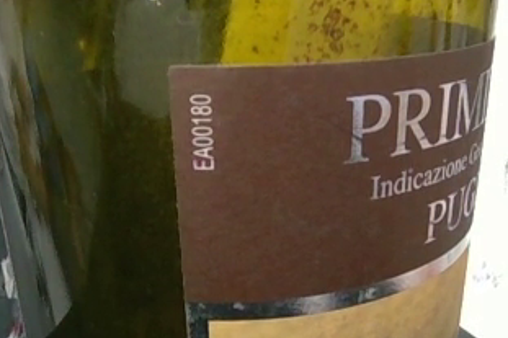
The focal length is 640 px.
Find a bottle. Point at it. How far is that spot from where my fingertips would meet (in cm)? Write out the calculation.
Where the fingertips would meet: at (254, 327), depth ≈ 14.9 cm
Bottle: at (236, 38), depth ≈ 6.2 cm
Ahead = object depth - fingertip depth = 6.2 - 14.9 = -8.7 cm
Right of the fingertips ≈ 0.2 cm
Down from the fingertips ≈ -3.9 cm
Straight-line distance = sqrt(ahead^2 + right^2 + down^2) = sqrt((-8.7)^2 + 0.2^2 + (-3.9)^2) = 9.5 cm
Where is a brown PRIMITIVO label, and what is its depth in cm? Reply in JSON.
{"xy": [327, 177], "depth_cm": 6.7}
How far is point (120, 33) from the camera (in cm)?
6.3
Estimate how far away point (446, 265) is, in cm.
8.3
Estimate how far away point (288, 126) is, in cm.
6.4
